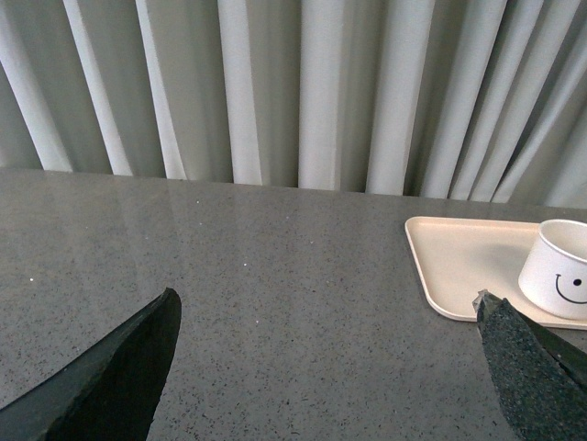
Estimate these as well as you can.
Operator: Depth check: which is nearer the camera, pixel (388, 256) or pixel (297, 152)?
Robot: pixel (388, 256)
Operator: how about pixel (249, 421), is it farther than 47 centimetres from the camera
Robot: no
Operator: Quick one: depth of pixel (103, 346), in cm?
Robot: 7.4
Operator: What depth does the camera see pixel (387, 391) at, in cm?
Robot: 34.0
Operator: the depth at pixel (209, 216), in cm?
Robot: 61.2
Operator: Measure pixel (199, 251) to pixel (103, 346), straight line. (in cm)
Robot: 46.1
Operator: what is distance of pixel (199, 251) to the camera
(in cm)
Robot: 52.5
